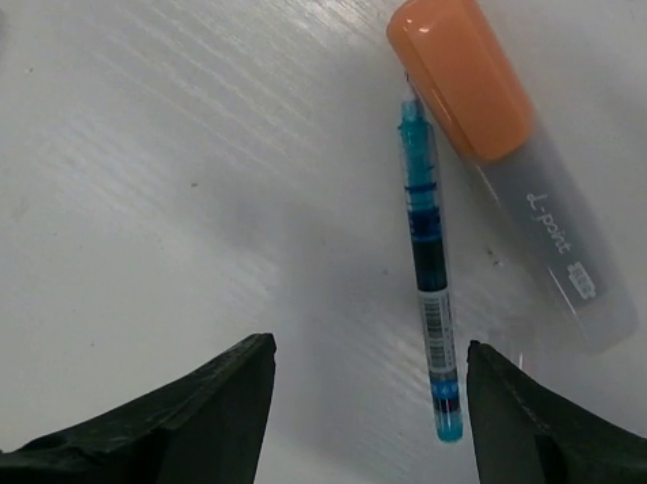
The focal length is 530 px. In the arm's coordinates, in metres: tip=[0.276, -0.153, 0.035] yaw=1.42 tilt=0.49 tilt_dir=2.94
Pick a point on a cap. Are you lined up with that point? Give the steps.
Cap: at (440, 35)
Going straight down, the gripper lands at: (367, 307)
Error right in the image ≈ 0.019 m
Error up in the image ≈ 0.081 m
Image right, in the arm's axes = (cos(yaw), sin(yaw)) = (cos(1.42), sin(1.42)) = (0.150, 0.989)
Image up, in the arm's axes = (-sin(yaw), cos(yaw)) = (-0.989, 0.150)
Move = error right · image right + error up · image up = 0.019 · (0.150, 0.989) + 0.081 · (-0.989, 0.150) = (-0.077, 0.031) m
Target = tip + move = (0.276, -0.153) + (-0.077, 0.031) = (0.199, -0.122) m
Length of the move = √((-0.077)² + 0.031²) = 0.083 m
Lined up (within 0.02 m)? 0.083 ≥ 0.02, so no
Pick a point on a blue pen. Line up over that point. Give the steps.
Blue pen: at (417, 133)
Going straight down, the gripper lands at: (367, 307)
Error right in the image ≈ 0.015 m
Error up in the image ≈ 0.056 m
Image right, in the arm's axes = (cos(yaw), sin(yaw)) = (cos(1.42), sin(1.42)) = (0.150, 0.989)
Image up, in the arm's axes = (-sin(yaw), cos(yaw)) = (-0.989, 0.150)
Move = error right · image right + error up · image up = 0.015 · (0.150, 0.989) + 0.056 · (-0.989, 0.150) = (-0.053, 0.023) m
Target = tip + move = (0.276, -0.153) + (-0.053, 0.023) = (0.223, -0.130) m
Length of the move = √((-0.053)² + 0.023²) = 0.058 m
Lined up before the move (within 0.02 m)? 0.058 ≥ 0.02, so no
